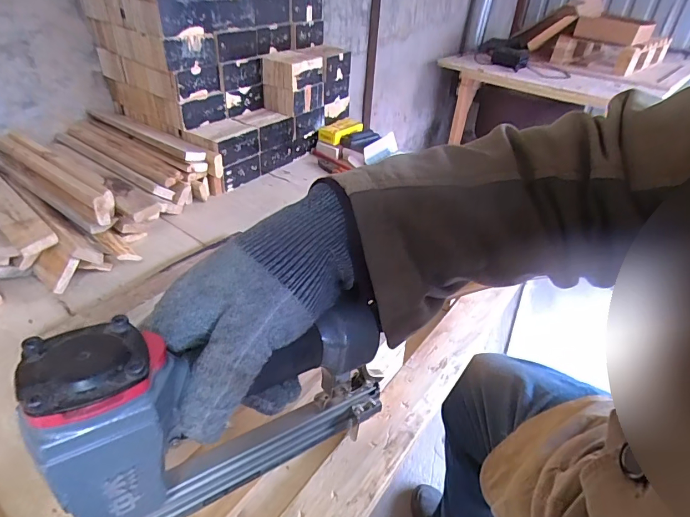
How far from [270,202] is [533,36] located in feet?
5.400

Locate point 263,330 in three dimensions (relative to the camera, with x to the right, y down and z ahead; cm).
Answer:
(-4.2, 3.7, 20.9)

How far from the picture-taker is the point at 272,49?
3.093ft

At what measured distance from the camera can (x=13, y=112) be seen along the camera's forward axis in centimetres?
82.0

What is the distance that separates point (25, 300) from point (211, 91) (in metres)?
0.528

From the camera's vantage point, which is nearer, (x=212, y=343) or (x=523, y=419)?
(x=212, y=343)

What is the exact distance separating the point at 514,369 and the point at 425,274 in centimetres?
49.5

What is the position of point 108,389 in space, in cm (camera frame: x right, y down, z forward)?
(-10.3, 5.7, 17.9)

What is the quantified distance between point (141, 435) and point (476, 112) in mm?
2460

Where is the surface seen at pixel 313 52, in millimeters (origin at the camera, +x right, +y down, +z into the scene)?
(-75, -485, 970)

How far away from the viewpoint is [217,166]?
849 mm

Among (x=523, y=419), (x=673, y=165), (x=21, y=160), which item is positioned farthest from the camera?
(x=21, y=160)

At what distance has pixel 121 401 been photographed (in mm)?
183

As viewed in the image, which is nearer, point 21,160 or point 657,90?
point 21,160

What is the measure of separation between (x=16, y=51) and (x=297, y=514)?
949mm

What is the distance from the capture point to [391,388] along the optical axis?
510 millimetres

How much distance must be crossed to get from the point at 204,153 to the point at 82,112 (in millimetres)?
316

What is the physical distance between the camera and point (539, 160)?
0.283 meters

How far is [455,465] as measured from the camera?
2.382 ft

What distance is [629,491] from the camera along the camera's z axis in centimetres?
20.1

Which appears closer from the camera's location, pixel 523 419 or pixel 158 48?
pixel 523 419

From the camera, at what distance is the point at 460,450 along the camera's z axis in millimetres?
711

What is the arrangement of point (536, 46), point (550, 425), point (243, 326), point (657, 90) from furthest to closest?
point (536, 46) → point (657, 90) → point (550, 425) → point (243, 326)
